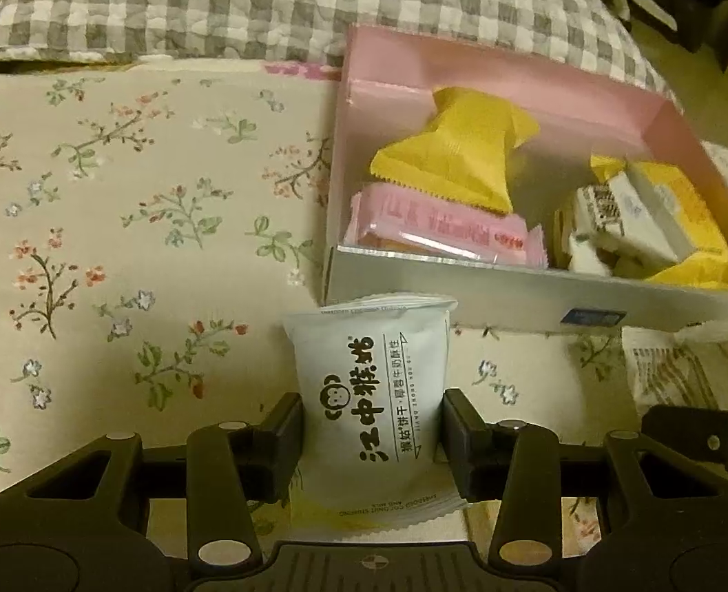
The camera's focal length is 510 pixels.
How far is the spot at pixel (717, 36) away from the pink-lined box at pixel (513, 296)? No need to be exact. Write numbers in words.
Two hundred twelve centimetres
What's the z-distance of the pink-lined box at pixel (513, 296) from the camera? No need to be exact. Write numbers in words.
Twenty-one centimetres
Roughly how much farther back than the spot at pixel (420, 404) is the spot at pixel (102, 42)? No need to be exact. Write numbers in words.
Fifteen centimetres
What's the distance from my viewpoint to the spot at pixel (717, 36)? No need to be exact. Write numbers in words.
One hundred fifty centimetres
